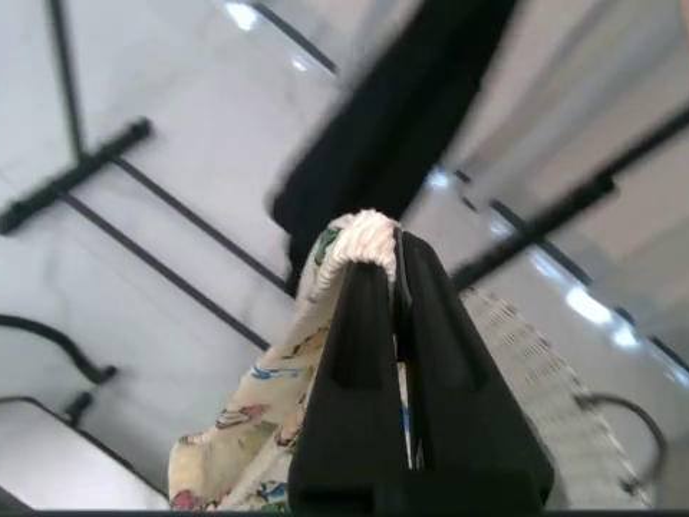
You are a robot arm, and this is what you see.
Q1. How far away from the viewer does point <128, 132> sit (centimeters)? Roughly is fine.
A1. Close to 106 cm.

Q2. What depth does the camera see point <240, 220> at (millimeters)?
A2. 1109 mm, roughly.

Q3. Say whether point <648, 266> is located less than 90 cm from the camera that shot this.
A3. No.

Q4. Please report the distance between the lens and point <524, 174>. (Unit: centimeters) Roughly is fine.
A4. That's 131 cm.

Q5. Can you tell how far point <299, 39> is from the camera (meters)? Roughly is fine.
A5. 1.44 m or so.

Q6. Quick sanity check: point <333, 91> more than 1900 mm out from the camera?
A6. No.

